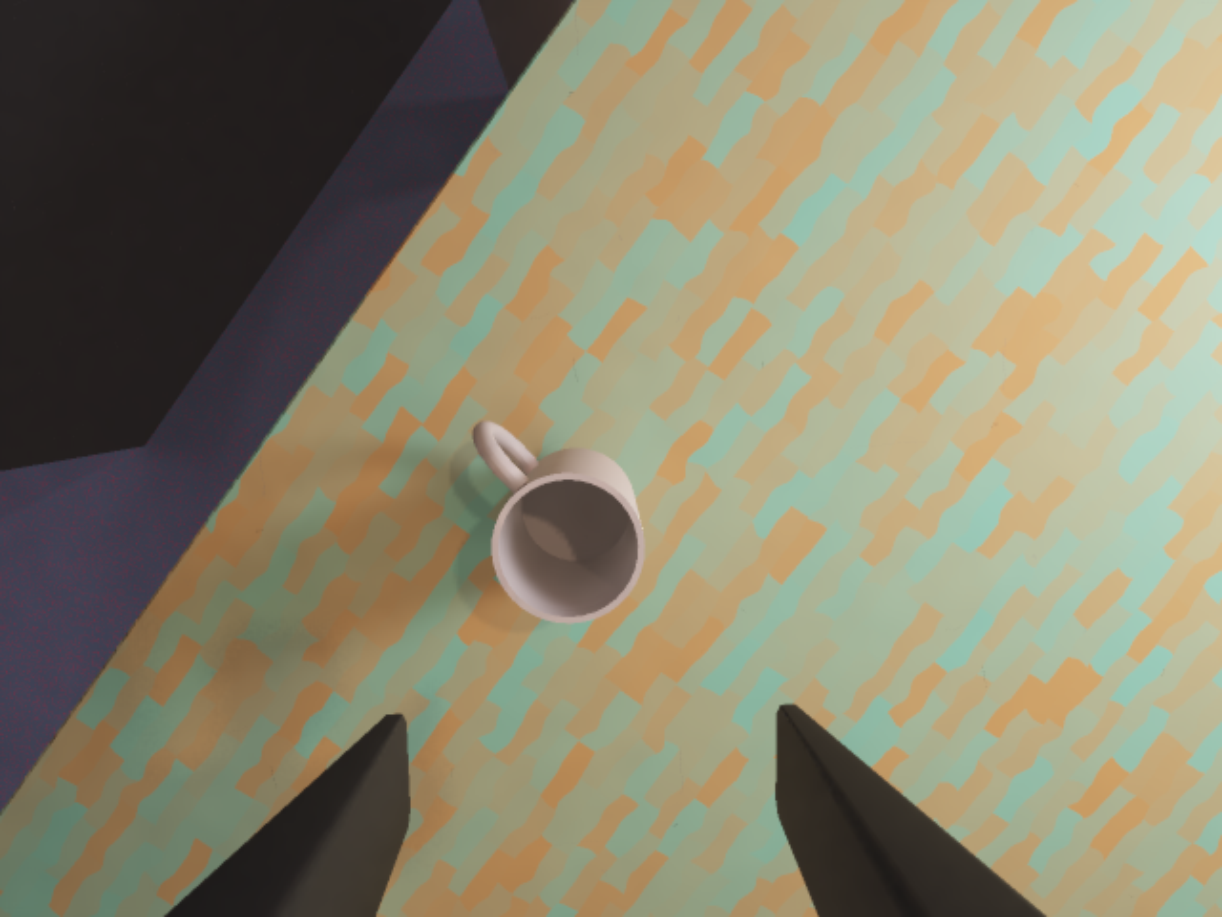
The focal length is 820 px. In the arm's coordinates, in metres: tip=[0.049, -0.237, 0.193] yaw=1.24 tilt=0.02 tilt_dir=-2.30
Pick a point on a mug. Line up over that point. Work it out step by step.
Mug: at (562, 528)
Going straight down, the gripper lands at: (600, 486)
Gap right in the picture ≈ -0.023 m
Gap up in the picture ≈ -0.040 m
Picture right, in the arm's axes = (cos(yaw), sin(yaw)) = (cos(1.24), sin(1.24)) = (0.325, 0.946)
Picture up, in the arm's axes = (-sin(yaw), cos(yaw)) = (-0.946, 0.325)
Move = gap right × picture right + gap up × picture up = -0.023 × (0.325, 0.946) + (-0.040) × (-0.946, 0.325) = (0.030, -0.035) m
Goal = tip + move = (0.049, -0.237) + (0.030, -0.035) = (0.079, -0.272) m
Distance to move = √(0.030² + (-0.035)²) = 0.046 m
Already lined up (within 0.02 m)? 0.046 ≥ 0.02, so no
